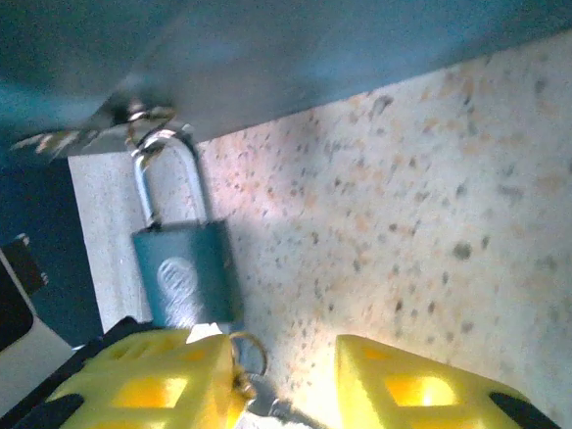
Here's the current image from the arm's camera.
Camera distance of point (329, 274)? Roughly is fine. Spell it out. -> eleven centimetres
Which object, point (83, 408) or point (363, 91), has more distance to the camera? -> point (363, 91)
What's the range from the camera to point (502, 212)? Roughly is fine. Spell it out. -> seven centimetres
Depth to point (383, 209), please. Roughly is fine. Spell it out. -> nine centimetres
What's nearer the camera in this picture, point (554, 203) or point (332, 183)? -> point (554, 203)
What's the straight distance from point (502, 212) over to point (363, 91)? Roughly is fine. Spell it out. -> four centimetres
